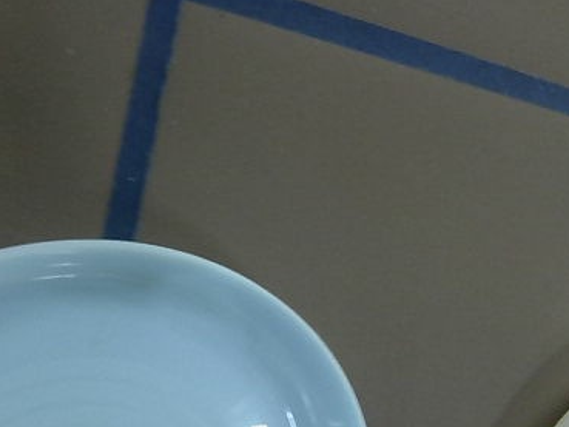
The range from the camera to pixel <270, 319> is 21 cm.
Seen from the camera, pixel <199, 342> lies at a depth of 21 cm.
The z-distance from the camera to pixel <369, 45> is 24 cm.
The z-distance from the camera to pixel <193, 278> is 20 cm.
